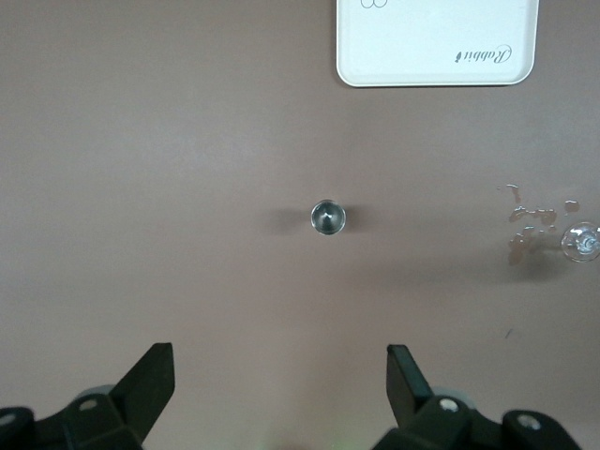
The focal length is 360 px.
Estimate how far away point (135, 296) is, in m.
0.650
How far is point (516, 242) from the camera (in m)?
0.613
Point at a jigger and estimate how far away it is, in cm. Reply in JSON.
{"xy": [328, 217], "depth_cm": 60.1}
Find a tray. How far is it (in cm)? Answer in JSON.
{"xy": [437, 42], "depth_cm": 57.0}
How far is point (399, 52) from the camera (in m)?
0.574
